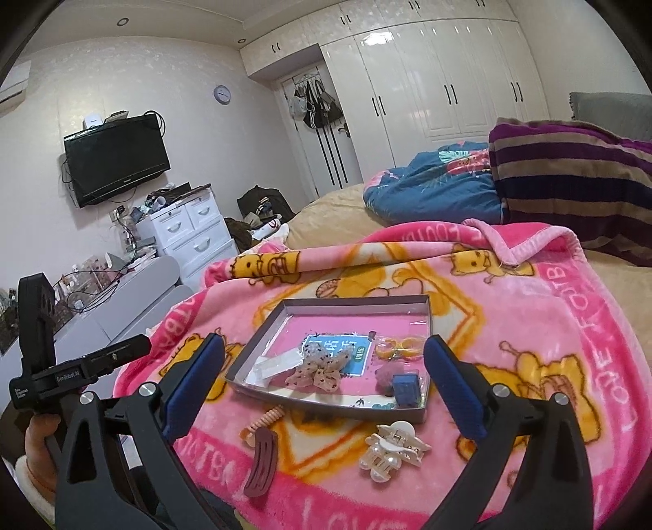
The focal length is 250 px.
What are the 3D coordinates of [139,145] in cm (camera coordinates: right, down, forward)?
(-129.3, -86.1, 122.6)

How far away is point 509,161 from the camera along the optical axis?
0.47 m

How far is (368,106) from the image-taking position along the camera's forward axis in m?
2.24

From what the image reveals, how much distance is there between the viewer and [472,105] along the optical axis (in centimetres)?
182.1

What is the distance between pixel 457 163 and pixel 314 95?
295.2cm

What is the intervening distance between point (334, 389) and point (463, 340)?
216 millimetres

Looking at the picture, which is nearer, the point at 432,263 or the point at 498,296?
the point at 498,296

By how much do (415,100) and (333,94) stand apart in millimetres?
1161

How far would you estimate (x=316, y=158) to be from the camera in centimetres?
331.8

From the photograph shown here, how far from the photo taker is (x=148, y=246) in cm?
121.2

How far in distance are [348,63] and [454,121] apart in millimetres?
1295

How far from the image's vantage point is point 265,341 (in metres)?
0.46

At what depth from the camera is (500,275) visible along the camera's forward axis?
0.42 metres

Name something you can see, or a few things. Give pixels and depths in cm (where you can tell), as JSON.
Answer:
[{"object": "wall TV", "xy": [116, 157]}, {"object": "maroon barrette", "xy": [263, 461], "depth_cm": 24.7}, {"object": "peach spiral tie", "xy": [265, 420]}, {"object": "shallow box tray", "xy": [426, 322]}, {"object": "blue cube", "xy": [406, 389], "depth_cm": 26.7}, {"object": "dotted bow clip", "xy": [322, 367], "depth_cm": 35.6}]

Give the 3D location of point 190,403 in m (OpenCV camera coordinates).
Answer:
(-0.051, 0.051, 0.075)

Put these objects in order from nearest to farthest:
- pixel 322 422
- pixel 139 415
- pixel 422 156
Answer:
pixel 139 415, pixel 322 422, pixel 422 156

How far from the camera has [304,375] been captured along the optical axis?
341 millimetres

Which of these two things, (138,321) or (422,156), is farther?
(138,321)
